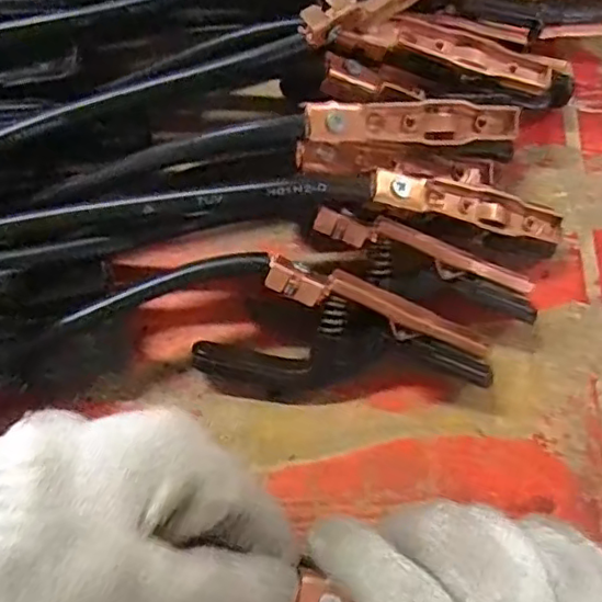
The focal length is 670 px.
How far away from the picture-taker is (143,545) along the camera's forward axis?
0.183m

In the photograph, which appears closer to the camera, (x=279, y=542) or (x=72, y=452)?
(x=72, y=452)

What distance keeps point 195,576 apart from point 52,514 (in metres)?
0.043

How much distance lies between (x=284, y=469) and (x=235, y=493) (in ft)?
0.245

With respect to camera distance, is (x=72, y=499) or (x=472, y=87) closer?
(x=72, y=499)

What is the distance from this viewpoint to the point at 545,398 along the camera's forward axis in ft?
0.944

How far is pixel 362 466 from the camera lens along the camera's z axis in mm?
279

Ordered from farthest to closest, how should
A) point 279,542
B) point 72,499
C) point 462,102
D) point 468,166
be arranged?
point 468,166
point 462,102
point 279,542
point 72,499

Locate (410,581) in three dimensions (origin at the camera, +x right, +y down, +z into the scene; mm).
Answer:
(32, 81, 196)

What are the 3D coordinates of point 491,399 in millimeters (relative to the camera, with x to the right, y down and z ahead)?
(81, 42, 287)

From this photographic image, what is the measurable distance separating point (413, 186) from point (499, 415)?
0.104m

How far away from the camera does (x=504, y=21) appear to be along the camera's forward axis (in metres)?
0.293

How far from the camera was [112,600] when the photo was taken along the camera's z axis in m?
0.169

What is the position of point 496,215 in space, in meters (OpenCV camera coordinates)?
(0.082, -0.036, 0.281)

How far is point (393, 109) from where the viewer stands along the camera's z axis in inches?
10.11

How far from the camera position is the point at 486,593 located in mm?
193

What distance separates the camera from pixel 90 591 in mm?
168

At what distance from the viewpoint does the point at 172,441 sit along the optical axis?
0.641ft

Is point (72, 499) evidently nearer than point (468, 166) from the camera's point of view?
Yes

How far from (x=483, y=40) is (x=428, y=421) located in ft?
0.549

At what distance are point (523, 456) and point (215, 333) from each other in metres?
0.140

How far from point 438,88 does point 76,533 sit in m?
0.224

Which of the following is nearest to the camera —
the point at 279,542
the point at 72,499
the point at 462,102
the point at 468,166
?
the point at 72,499
